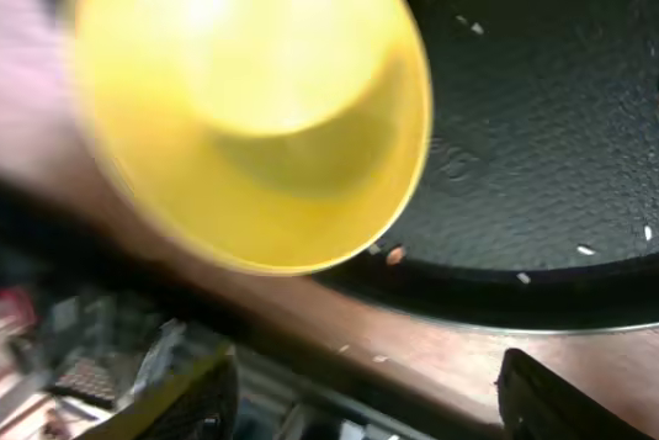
### aim check on the round tray seen at (567, 185), tolerance 5 centimeters
[1] No
[2] Yes
[1] No

### Left of the end effector or right of it, where's the bowl seen at (249, 123)?
[1] right
[2] left
[2] left

### From where this photo was taken, how far away is the bowl seen at (249, 123)?
[1] 34.3 centimeters
[2] 18.5 centimeters
[3] 117.8 centimeters
[4] 63.5 centimeters
[2] 18.5 centimeters

### Given the gripper's current pointing direction, how far ahead of the fingertips is the round tray seen at (567, 185)?
[1] 37.8 centimeters
[2] 18.3 centimeters
[3] 8.8 centimeters
[3] 8.8 centimeters

